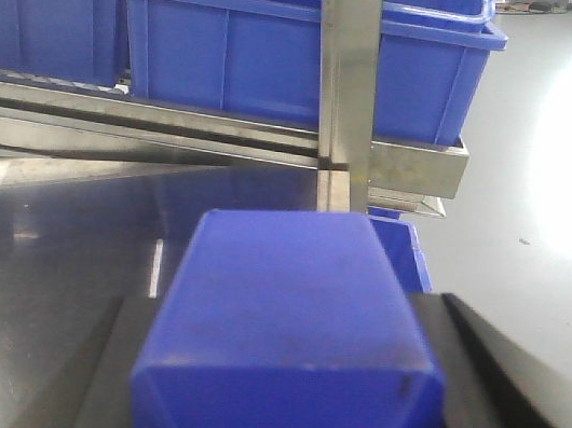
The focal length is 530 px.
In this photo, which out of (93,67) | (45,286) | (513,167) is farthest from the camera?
(513,167)

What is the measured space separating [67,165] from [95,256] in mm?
209

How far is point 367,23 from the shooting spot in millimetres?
573

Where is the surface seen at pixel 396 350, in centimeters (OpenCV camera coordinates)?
(1.5, 1.9, 7.4)

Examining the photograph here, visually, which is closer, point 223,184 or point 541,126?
point 223,184

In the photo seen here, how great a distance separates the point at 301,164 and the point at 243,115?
10.7 cm

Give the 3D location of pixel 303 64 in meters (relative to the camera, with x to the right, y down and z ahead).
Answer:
(0.023, -0.195, 0.685)

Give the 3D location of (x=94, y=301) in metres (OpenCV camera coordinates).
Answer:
(-0.162, 0.074, 0.460)

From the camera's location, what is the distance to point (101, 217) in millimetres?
572

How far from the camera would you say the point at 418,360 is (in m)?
0.073

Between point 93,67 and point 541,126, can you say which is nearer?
point 93,67

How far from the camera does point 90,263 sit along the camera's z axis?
50.4 centimetres

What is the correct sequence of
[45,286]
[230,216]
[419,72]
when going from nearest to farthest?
[230,216] → [45,286] → [419,72]

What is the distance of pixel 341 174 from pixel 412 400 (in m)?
0.593

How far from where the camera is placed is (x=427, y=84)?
681 millimetres

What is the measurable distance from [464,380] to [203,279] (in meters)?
0.046

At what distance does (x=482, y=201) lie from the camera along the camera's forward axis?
2107mm

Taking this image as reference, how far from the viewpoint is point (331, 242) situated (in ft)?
0.346

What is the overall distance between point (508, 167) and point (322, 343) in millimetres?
2473

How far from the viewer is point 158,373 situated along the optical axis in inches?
2.79

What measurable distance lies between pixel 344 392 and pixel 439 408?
13mm

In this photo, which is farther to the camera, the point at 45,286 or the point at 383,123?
the point at 383,123

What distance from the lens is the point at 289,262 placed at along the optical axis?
99mm
